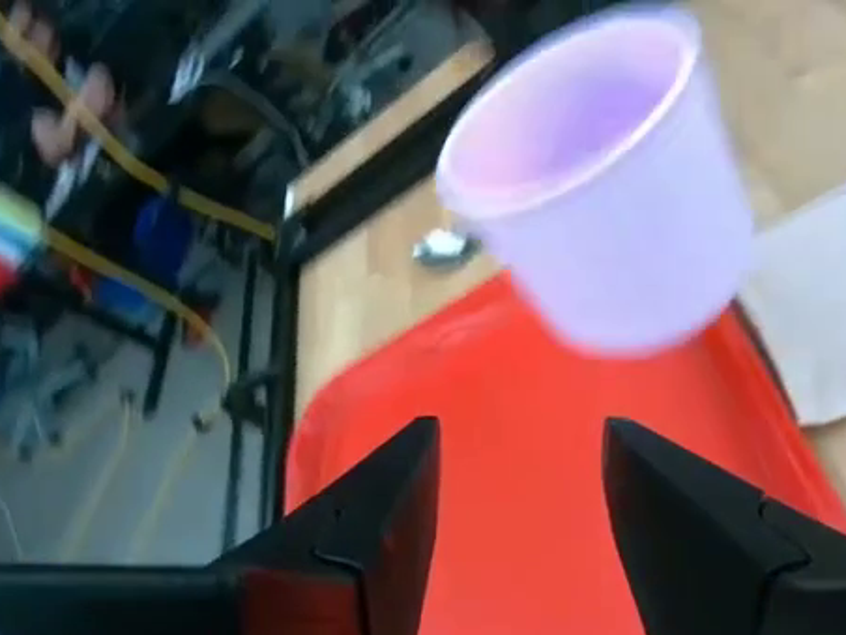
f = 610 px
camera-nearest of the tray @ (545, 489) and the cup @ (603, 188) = cup
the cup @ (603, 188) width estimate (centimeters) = 8.5
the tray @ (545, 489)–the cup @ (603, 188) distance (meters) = 0.237
